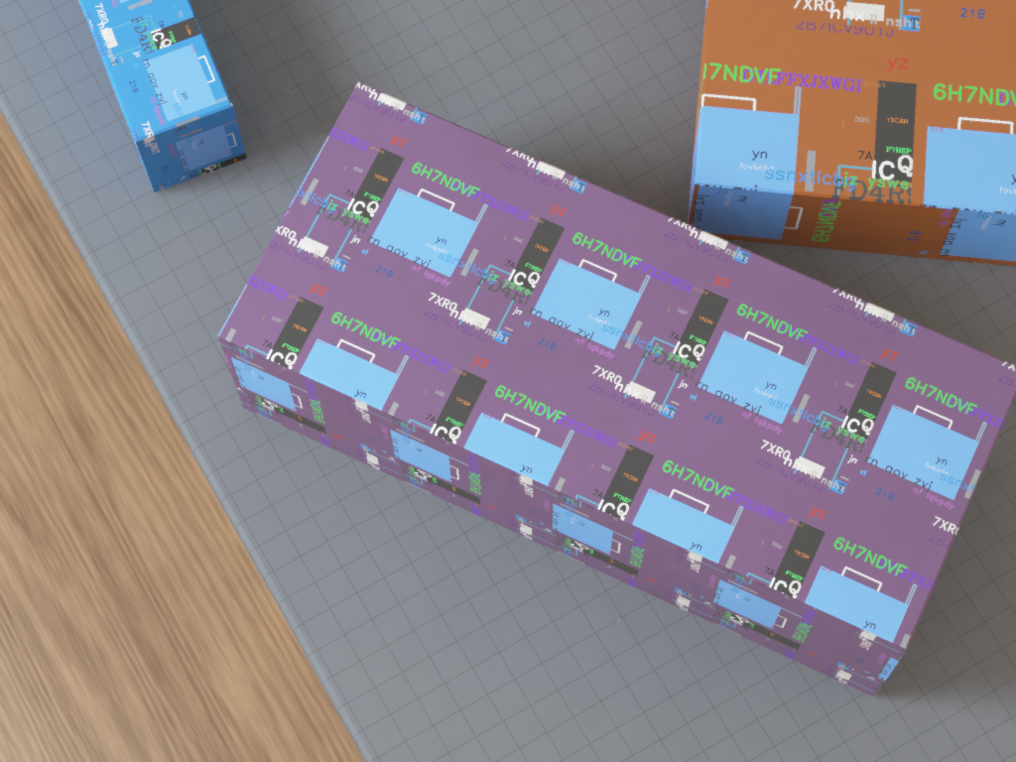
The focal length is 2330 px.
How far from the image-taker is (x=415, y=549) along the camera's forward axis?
847mm

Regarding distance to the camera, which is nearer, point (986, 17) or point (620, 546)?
point (620, 546)

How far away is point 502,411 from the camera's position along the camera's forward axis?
782 millimetres

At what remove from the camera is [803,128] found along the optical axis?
0.85 meters

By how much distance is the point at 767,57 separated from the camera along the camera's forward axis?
0.86 m

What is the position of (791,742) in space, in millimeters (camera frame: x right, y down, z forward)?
(100, 128, 823)

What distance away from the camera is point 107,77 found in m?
0.91

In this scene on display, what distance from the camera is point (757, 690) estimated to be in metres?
0.83

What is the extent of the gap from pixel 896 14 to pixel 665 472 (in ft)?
0.69

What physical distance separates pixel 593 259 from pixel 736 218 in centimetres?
8.8

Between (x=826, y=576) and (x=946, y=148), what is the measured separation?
0.18 metres

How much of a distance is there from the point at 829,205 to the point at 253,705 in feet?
2.62

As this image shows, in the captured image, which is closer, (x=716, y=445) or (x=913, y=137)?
(x=716, y=445)

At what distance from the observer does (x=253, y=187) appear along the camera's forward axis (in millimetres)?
895

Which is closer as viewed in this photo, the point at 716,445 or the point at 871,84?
the point at 716,445

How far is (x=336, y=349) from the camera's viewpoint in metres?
0.79

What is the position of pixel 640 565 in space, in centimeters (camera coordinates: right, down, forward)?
(4.6, 6.4, 81.0)

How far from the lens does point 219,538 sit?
5.167ft

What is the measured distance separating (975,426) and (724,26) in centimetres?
18.4

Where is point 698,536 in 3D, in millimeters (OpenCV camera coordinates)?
(63, 51, 767)

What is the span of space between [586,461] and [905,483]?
0.11 meters
